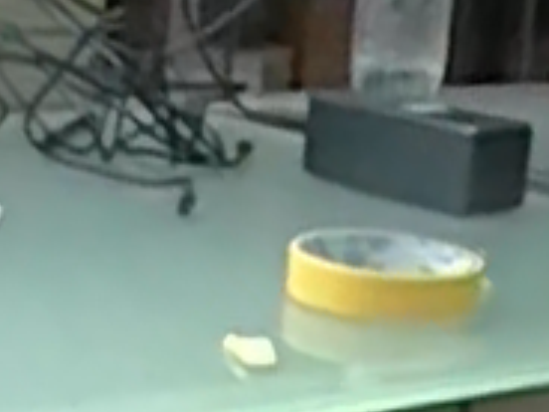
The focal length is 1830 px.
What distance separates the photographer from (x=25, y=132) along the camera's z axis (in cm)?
104.8

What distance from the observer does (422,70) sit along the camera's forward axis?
4.565ft

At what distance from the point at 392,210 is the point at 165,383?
26.6 centimetres

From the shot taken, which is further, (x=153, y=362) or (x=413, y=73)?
(x=413, y=73)

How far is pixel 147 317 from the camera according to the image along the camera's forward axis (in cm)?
118.5

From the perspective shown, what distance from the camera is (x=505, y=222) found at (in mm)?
1012

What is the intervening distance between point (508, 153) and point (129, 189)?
9.60 inches

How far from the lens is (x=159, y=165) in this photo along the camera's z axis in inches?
44.78

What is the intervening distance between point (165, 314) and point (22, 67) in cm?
20.3

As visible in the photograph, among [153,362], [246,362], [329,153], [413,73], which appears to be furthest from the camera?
[413,73]

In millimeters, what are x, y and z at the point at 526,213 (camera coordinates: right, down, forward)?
(137, 4, 1033)

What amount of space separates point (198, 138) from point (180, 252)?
116mm

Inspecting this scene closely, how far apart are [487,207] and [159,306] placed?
26.4 cm

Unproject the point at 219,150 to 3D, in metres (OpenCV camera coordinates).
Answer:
(-0.033, -0.033, 1.094)

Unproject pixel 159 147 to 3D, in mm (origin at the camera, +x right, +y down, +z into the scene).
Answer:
(-70, -36, 1128)

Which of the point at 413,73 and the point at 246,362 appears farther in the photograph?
the point at 413,73

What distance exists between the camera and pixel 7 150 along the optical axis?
1.049 metres

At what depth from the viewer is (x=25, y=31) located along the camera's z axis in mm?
1081

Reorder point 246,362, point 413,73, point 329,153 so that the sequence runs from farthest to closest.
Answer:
point 413,73
point 329,153
point 246,362

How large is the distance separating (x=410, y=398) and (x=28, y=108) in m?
0.411

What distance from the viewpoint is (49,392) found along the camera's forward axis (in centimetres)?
117.3

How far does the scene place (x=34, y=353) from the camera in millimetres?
1167
